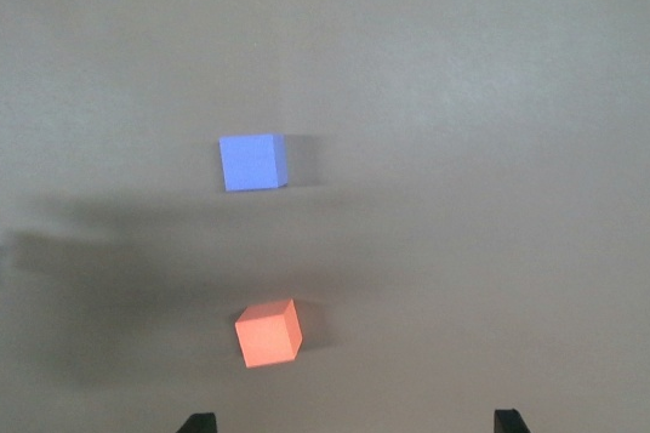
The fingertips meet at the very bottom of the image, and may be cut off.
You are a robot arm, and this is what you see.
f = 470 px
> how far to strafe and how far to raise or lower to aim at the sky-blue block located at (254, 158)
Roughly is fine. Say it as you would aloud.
Left: five inches and up: five inches
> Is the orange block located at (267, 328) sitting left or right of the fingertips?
Left
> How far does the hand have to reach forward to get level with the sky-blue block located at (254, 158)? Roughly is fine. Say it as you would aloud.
Fifteen inches
